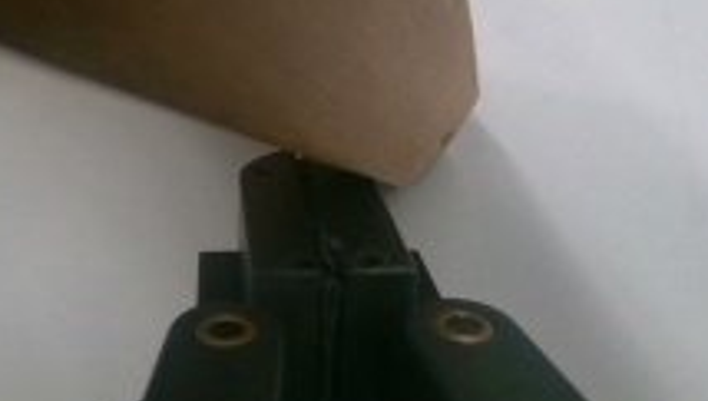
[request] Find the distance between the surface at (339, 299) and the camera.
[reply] 7.8 centimetres
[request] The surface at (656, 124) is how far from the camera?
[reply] 14.0 centimetres
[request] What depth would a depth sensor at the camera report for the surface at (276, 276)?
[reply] 7.7 centimetres
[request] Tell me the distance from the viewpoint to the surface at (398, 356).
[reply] 7.5 centimetres
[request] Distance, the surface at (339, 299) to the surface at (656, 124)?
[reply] 8.7 centimetres
